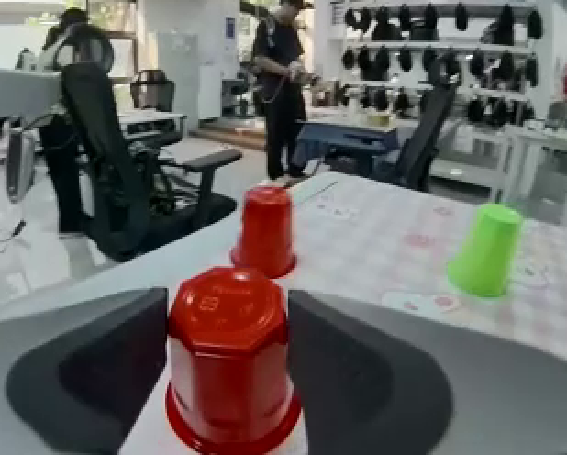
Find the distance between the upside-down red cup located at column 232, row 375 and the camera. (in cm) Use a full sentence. From the lens, the upside-down red cup located at column 232, row 375 is about 9.8 centimetres away.
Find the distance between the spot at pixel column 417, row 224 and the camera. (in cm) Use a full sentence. From the lens, the spot at pixel column 417, row 224 is about 40.6 centimetres away.
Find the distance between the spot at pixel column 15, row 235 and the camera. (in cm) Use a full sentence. From the lens, the spot at pixel column 15, row 235 is about 155.1 centimetres away.
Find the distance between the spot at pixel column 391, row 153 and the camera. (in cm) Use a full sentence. From the lens, the spot at pixel column 391, row 153 is about 223.6 centimetres away.
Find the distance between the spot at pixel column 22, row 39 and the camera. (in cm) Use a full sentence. From the lens, the spot at pixel column 22, row 39 is about 226.9 centimetres away.
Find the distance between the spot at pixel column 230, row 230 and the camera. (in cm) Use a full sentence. From the lens, the spot at pixel column 230, row 230 is about 36.2 centimetres away.
